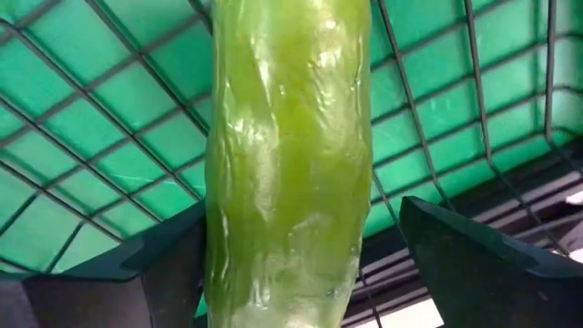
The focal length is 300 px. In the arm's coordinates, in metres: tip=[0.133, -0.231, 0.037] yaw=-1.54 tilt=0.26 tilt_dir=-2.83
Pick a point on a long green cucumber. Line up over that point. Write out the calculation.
Long green cucumber: pixel (287, 156)
Where the gripper would land: (319, 215)
Error right in the image ≈ -0.013 m
Error up in the image ≈ 0.035 m
Image right, in the arm's axes = (cos(yaw), sin(yaw)) = (cos(-1.54), sin(-1.54)) = (0.031, -1.000)
Image up, in the arm's axes = (-sin(yaw), cos(yaw)) = (1.000, 0.031)
Move = error right × image right + error up × image up = -0.013 × (0.031, -1.000) + 0.035 × (1.000, 0.031) = (0.035, 0.014) m
New position = tip + move = (0.133, -0.231) + (0.035, 0.014) = (0.168, -0.217) m
Length of the move = √(0.035² + 0.014²) = 0.038 m
Lined up already (within 0.02 m)? 0.038 ≥ 0.02, so no
